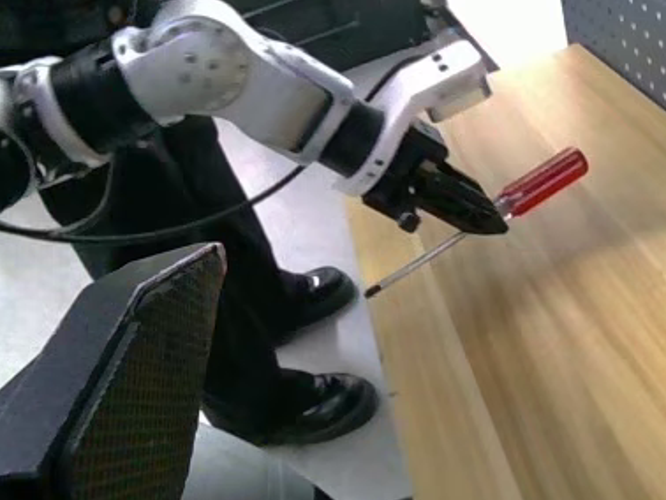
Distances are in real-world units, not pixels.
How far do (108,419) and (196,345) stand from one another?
26mm

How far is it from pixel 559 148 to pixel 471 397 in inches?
10.48

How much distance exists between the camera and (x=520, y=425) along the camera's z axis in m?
0.37

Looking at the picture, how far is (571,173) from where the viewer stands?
47.1cm

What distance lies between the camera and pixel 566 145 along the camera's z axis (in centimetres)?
57.3

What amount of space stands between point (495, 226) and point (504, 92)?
0.854 ft

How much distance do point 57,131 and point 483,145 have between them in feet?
1.17

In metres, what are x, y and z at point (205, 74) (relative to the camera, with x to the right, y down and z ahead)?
(-0.071, -0.099, 0.395)

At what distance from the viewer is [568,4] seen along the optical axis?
0.74 meters

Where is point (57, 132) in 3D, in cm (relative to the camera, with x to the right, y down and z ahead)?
(-16.0, -6.9, 41.8)

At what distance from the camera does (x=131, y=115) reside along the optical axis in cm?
41.5

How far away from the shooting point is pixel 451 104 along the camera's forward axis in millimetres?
424

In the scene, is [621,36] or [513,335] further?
[621,36]

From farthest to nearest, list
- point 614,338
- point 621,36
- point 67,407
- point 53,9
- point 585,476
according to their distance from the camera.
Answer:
point 53,9, point 621,36, point 614,338, point 585,476, point 67,407

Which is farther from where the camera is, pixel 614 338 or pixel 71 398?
pixel 614 338

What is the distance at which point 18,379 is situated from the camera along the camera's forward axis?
0.234 feet

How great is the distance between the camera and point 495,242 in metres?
0.50

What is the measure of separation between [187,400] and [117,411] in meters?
0.02

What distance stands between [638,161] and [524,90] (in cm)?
18.7

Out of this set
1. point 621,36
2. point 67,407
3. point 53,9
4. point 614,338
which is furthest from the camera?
point 53,9

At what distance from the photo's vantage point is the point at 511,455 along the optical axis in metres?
0.36

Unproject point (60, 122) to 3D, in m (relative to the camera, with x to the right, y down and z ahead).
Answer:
(-0.157, -0.074, 0.415)

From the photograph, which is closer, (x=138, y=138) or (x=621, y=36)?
(x=138, y=138)
